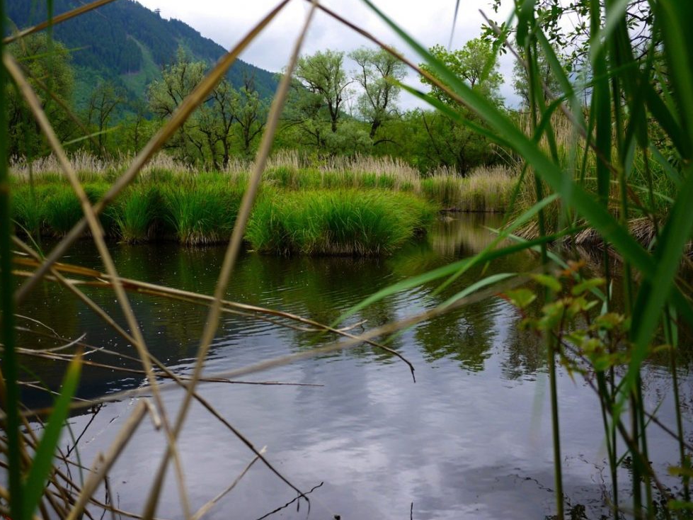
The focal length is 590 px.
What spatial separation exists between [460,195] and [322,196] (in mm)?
9242

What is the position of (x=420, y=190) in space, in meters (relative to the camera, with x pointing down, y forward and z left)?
(-1.44, 12.37, -1.54)

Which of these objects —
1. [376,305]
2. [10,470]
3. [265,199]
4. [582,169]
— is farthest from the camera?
[265,199]

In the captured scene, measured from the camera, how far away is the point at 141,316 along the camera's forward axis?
3.53 metres

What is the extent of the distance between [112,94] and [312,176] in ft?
91.5

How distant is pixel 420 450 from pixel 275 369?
82cm

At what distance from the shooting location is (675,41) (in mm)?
442

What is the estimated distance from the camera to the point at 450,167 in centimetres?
3183

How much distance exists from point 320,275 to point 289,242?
6.87 ft

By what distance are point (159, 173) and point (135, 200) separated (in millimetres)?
1566

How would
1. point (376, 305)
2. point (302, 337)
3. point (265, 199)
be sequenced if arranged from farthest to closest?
point (265, 199) → point (376, 305) → point (302, 337)

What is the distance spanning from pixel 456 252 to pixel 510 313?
3.13 metres

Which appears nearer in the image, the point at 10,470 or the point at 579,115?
the point at 10,470

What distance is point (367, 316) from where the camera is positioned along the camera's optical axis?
339 centimetres

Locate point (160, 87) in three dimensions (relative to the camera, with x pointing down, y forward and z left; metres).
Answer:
(-9.06, 30.95, 9.78)

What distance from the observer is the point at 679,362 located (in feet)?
7.42

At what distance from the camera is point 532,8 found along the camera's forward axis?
616 mm

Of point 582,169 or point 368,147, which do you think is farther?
point 368,147

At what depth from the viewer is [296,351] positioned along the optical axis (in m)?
2.64

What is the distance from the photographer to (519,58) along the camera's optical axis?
84 centimetres

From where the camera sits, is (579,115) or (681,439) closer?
(579,115)

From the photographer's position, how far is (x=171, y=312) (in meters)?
3.61

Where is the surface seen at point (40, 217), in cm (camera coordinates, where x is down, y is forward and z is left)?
(-65, 904, 468)
